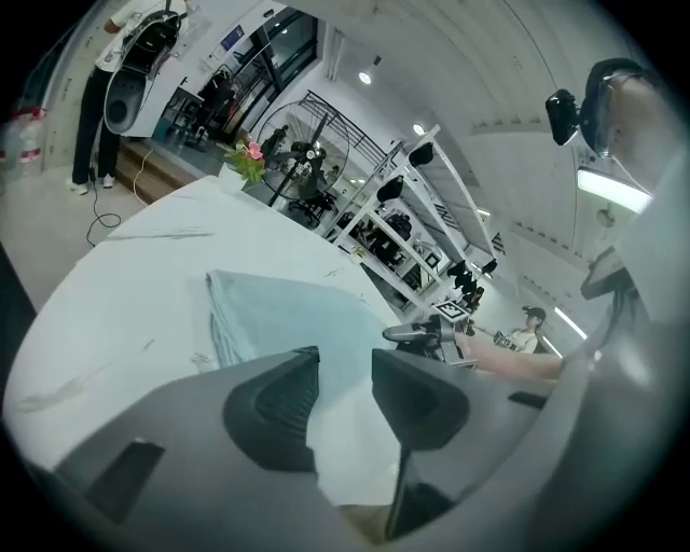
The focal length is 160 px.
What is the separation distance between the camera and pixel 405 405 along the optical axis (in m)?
0.065

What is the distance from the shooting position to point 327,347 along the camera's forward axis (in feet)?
0.752

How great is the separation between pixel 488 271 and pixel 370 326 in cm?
241.4

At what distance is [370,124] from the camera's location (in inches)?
204.71

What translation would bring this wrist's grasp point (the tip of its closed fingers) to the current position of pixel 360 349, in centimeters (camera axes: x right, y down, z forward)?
(2.2, 9.0, 16.9)

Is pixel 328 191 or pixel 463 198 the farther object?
pixel 328 191

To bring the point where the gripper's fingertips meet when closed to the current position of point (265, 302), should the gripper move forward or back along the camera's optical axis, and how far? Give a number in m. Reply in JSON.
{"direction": "forward", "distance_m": 0.102}

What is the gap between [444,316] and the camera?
295 mm

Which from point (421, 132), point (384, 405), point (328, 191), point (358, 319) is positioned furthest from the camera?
point (421, 132)

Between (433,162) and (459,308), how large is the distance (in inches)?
64.93

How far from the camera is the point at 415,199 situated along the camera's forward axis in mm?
1467

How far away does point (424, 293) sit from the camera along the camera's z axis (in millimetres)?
2613

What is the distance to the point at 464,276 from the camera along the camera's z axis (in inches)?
70.49

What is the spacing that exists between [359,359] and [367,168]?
7.416 m

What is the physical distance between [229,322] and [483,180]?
3.154 meters

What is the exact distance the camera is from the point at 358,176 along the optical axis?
620.0 centimetres

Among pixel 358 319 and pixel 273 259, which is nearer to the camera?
pixel 273 259

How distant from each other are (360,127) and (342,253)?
7.338m

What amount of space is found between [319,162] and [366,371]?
1.436 metres

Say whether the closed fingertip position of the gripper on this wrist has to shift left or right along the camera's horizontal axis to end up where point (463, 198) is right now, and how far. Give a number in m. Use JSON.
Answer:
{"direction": "right", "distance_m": 1.265}

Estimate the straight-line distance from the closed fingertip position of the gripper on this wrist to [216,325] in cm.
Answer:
14.7

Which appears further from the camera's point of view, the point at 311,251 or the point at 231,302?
the point at 311,251

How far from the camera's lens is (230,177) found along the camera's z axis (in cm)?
34.9

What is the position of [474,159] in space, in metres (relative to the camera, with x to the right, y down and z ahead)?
(1.821, -1.570, 1.627)

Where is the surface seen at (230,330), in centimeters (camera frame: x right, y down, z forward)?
(-12.1, 6.3, 14.7)

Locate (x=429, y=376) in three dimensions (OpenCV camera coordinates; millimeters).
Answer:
(39, 48, 62)

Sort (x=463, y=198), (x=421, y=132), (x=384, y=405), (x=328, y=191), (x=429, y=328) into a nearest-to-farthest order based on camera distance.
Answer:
(x=384, y=405), (x=429, y=328), (x=463, y=198), (x=328, y=191), (x=421, y=132)
